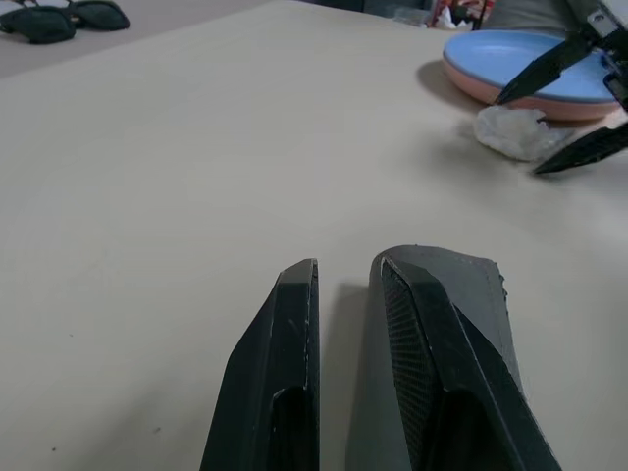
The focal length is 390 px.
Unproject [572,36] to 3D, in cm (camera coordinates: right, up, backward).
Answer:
(17.5, 13.7, -26.0)

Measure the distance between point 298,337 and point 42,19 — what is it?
0.54 meters

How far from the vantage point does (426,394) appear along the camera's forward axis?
63 mm

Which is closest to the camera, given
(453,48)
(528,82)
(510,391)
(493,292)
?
(510,391)

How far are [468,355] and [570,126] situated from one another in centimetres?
36.6

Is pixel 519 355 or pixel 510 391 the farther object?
pixel 519 355

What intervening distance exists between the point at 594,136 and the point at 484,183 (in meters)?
0.08

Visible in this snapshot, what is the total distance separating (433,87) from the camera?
0.40 metres

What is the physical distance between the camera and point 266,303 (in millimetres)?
78

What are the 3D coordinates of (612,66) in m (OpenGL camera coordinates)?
(0.188, 0.109, -0.242)

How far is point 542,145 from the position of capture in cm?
29.0

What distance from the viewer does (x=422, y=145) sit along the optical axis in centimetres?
30.4

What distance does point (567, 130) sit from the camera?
0.29 m

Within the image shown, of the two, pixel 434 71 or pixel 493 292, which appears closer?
pixel 493 292

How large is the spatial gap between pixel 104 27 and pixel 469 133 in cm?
45.8

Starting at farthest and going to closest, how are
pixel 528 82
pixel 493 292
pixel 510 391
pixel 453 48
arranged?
pixel 453 48, pixel 528 82, pixel 493 292, pixel 510 391

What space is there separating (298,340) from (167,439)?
0.10 m

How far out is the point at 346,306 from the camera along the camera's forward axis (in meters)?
0.18

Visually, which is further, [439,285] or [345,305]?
[345,305]

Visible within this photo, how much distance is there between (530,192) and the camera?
264 mm

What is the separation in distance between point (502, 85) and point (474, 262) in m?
0.24

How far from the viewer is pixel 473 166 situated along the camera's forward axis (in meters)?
0.29

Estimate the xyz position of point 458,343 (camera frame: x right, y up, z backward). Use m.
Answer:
(0.024, -0.018, -0.065)
